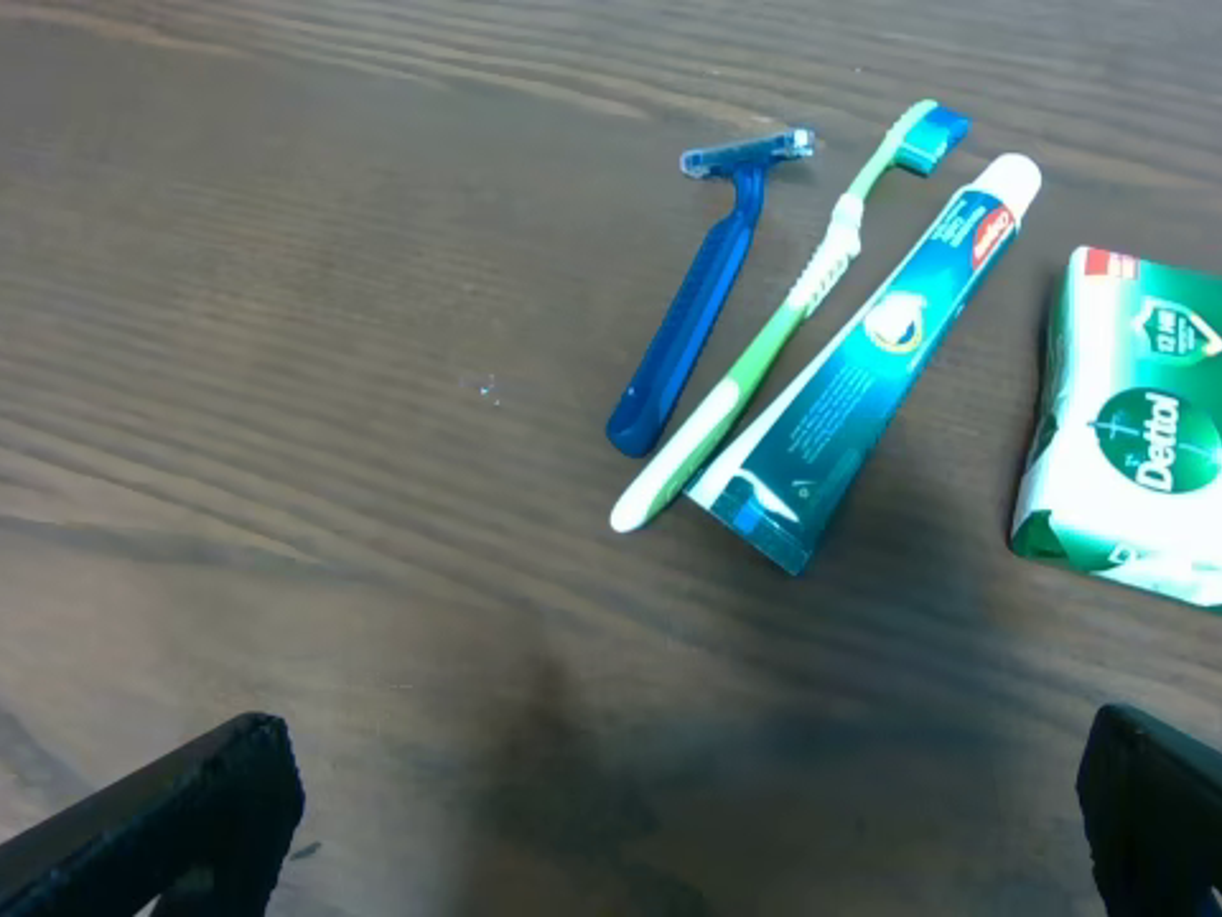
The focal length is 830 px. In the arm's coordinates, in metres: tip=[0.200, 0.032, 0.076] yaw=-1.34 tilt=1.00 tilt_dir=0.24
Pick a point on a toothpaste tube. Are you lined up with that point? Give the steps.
Toothpaste tube: pixel (772, 485)
Going straight down, the gripper lands at: (662, 846)
Gap right in the picture ≈ 0.025 m
Gap up in the picture ≈ 0.077 m
Picture right, in the arm's axes = (cos(yaw), sin(yaw)) = (cos(-1.34), sin(-1.34)) = (0.229, -0.973)
Picture up, in the arm's axes = (-sin(yaw), cos(yaw)) = (0.973, 0.229)
Move = gap right × picture right + gap up × picture up = 0.025 × (0.229, -0.973) + 0.077 × (0.973, 0.229) = (0.081, -0.007) m
Goal = tip + move = (0.200, 0.032) + (0.081, -0.007) = (0.281, 0.025) m
Distance to move = √(0.081² + (-0.007)²) = 0.081 m
Lined up (within 0.02 m)? 0.081 ≥ 0.02, so no
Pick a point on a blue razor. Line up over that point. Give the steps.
Blue razor: pixel (744, 161)
Going straight down, the gripper lands at: (662, 846)
Gap right in the picture ≈ 0.024 m
Gap up in the picture ≈ 0.203 m
Picture right, in the arm's axes = (cos(yaw), sin(yaw)) = (cos(-1.34), sin(-1.34)) = (0.229, -0.973)
Picture up, in the arm's axes = (-sin(yaw), cos(yaw)) = (0.973, 0.229)
Move = gap right × picture right + gap up × picture up = 0.024 × (0.229, -0.973) + 0.203 × (0.973, 0.229) = (0.203, 0.023) m
Goal = tip + move = (0.200, 0.032) + (0.203, 0.023) = (0.403, 0.055) m
Distance to move = √(0.203² + 0.023²) = 0.204 m
Lined up to begin with (within 0.02 m)? 0.204 ≥ 0.02, so no
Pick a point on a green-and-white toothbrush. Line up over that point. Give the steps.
Green-and-white toothbrush: pixel (930, 128)
Going straight down, the gripper lands at: (662, 846)
Gap right in the picture ≈ 0.084 m
Gap up in the picture ≈ 0.211 m
Picture right, in the arm's axes = (cos(yaw), sin(yaw)) = (cos(-1.34), sin(-1.34)) = (0.229, -0.973)
Picture up, in the arm's axes = (-sin(yaw), cos(yaw)) = (0.973, 0.229)
Move = gap right × picture right + gap up × picture up = 0.084 × (0.229, -0.973) + 0.211 × (0.973, 0.229) = (0.225, -0.033) m
Goal = tip + move = (0.200, 0.032) + (0.225, -0.033) = (0.425, -0.001) m
Distance to move = √(0.225² + (-0.033)²) = 0.227 m
Lined up to begin with (within 0.02 m)? 0.227 ≥ 0.02, so no
